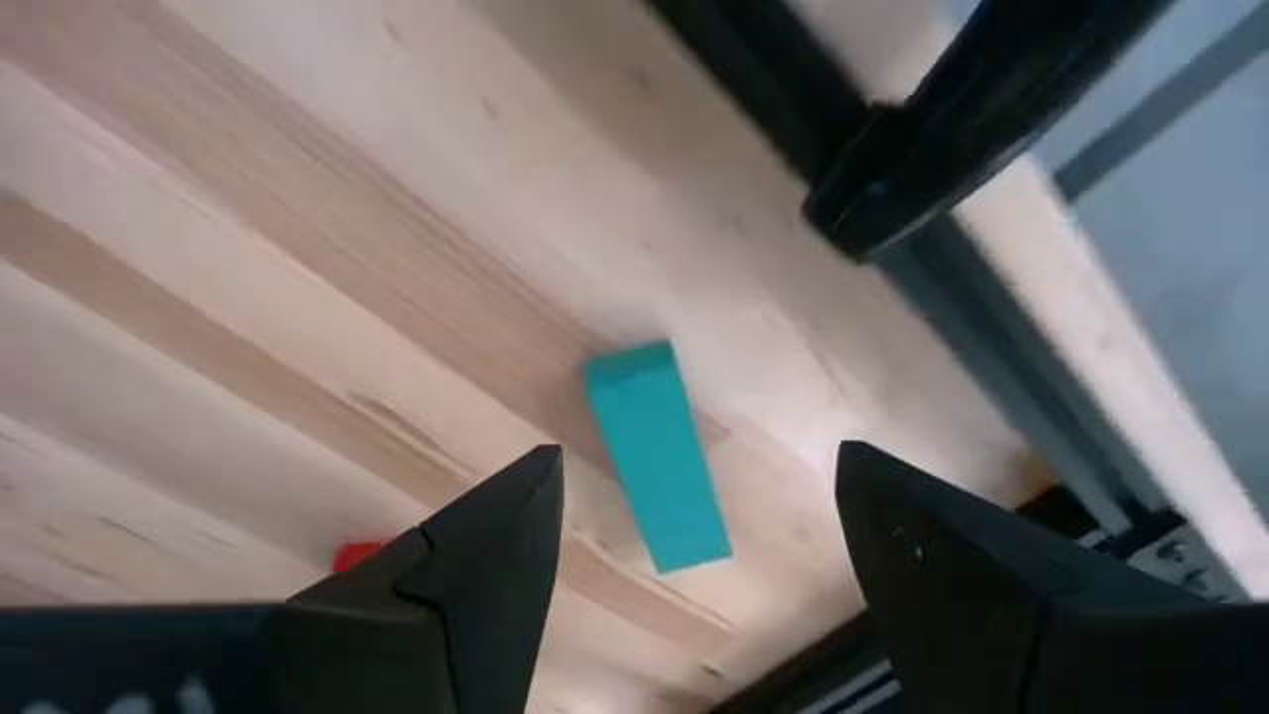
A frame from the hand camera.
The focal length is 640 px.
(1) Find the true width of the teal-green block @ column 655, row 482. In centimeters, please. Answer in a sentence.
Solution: A grasp on the teal-green block @ column 655, row 482 requires a jaw opening of about 2.5cm.
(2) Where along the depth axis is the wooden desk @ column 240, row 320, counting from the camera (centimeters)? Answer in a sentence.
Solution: The distance from the camera to the wooden desk @ column 240, row 320 is 15.8cm.
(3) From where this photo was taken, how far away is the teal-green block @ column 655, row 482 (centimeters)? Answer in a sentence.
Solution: The estimated depth of the teal-green block @ column 655, row 482 from the camera is 17.8cm.
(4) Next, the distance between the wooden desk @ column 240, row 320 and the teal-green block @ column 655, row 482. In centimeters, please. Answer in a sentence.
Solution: A straight line from the wooden desk @ column 240, row 320 to the teal-green block @ column 655, row 482 would be 11.4cm long.
